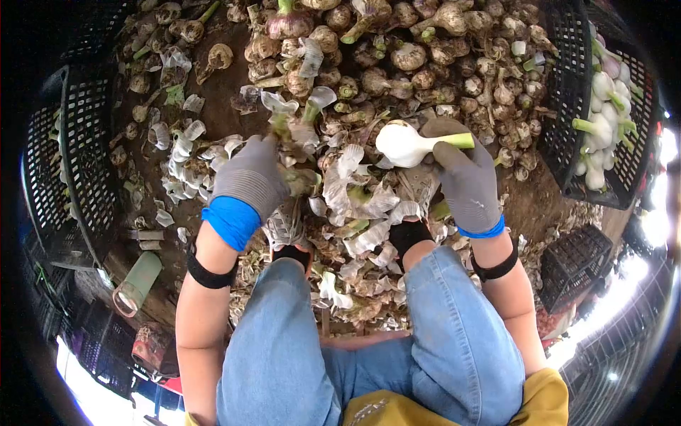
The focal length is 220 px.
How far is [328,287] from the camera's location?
19.72 inches

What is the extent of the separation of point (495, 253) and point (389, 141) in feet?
0.62

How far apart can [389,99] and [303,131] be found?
17.1cm

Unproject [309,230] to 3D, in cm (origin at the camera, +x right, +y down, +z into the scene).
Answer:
(-7.9, 3.7, 42.1)

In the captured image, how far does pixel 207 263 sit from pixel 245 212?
6.8 centimetres

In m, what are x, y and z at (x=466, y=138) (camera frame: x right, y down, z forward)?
(0.116, -0.072, 0.186)

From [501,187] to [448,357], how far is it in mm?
505

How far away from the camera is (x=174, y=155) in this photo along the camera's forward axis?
28.8cm

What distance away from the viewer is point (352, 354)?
0.41 meters

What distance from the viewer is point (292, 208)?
1.256ft

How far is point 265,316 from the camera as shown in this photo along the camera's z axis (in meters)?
0.21

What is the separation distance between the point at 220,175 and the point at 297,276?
0.547 feet

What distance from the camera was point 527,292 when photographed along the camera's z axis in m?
0.22

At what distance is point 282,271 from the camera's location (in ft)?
0.89

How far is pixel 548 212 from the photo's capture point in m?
0.57

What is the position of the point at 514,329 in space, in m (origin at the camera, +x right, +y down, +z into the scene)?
(0.246, 0.177, 0.218)

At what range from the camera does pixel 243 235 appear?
18.7 centimetres
